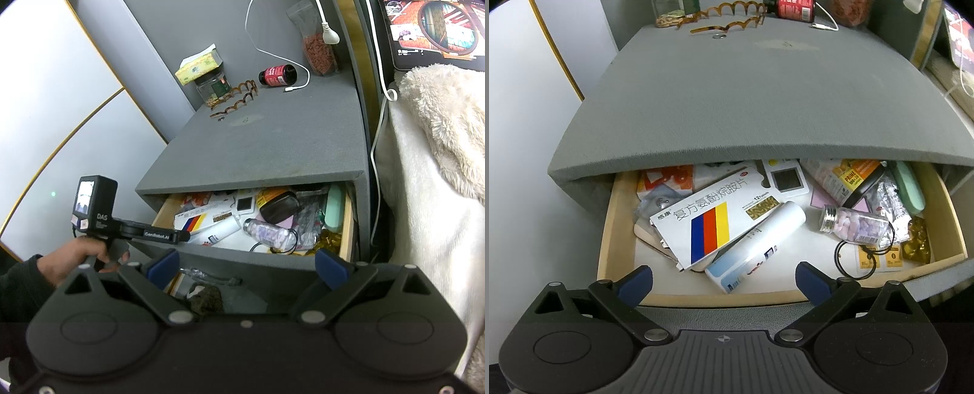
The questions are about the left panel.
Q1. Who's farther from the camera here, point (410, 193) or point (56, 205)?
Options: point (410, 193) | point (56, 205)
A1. point (56, 205)

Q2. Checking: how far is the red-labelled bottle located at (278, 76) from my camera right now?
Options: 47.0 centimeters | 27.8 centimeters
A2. 47.0 centimeters

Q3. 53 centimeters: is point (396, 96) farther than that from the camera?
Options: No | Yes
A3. No

